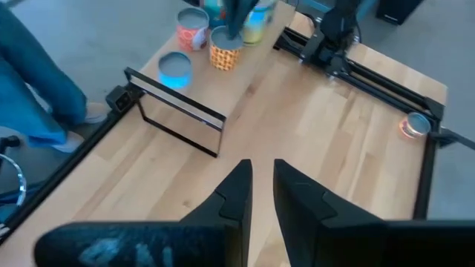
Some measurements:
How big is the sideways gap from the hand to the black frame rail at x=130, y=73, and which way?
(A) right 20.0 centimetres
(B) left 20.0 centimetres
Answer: B
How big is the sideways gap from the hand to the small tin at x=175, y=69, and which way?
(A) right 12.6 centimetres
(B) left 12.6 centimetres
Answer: B
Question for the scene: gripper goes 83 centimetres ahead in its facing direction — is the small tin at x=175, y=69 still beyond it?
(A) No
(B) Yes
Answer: A
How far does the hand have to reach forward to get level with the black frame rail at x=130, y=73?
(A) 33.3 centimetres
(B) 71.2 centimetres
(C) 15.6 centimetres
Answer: A
